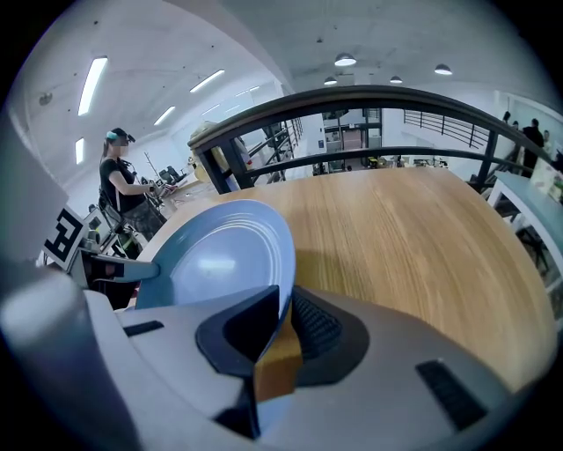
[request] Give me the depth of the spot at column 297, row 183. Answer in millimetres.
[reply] around 404 millimetres
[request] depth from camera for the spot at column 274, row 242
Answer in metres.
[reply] around 0.151 metres
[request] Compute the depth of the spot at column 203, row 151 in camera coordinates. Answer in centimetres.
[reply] around 50.1 centimetres
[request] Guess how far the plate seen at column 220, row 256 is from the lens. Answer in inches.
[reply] around 6.9 inches
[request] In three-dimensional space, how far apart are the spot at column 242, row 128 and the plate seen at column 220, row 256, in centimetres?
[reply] around 47.2 centimetres
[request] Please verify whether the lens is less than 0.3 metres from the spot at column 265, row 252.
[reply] yep
